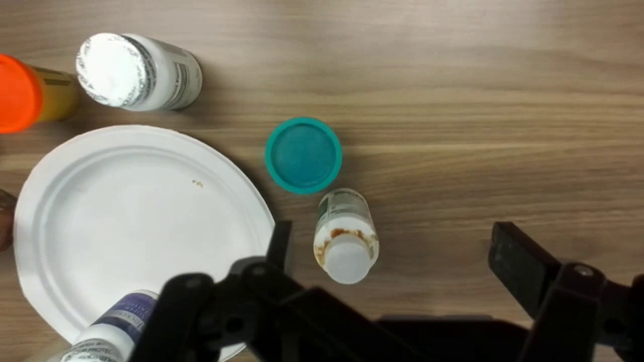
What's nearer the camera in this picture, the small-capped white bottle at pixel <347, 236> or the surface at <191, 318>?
The surface at <191, 318>.

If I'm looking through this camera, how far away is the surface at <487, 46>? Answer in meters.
0.273 meters.

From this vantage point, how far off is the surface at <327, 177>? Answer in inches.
9.6 inches.

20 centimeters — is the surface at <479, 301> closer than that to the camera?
No.

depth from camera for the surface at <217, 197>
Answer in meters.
0.305 meters.

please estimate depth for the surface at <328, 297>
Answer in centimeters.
9.5 centimeters.

